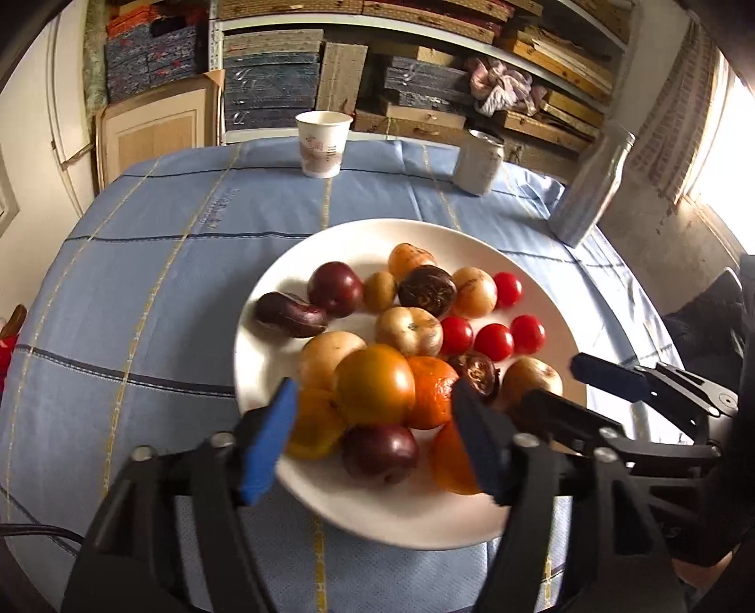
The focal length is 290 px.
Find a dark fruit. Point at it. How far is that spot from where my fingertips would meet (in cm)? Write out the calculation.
Where the fingertips would meet: at (372, 387), depth ≈ 13.1 cm
Dark fruit: at (334, 288), depth ≈ 19.0 cm
Forward = object depth − fingertip depth = 19.0 − 13.1 = 5.9 cm
Right of the fingertips ≈ -2.5 cm
Down from the fingertips ≈ -5.0 cm
Total distance = √(forward² + right² + down²) = √(5.9² + (-2.5)² + (-5.0)²) = 8.1 cm
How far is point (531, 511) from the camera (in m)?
0.05
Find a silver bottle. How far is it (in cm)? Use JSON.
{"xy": [588, 196], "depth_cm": 30.9}
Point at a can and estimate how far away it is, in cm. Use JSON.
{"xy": [481, 156], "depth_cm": 34.5}
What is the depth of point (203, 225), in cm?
27.3
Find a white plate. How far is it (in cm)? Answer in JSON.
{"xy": [410, 514], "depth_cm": 12.9}
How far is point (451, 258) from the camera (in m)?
0.26
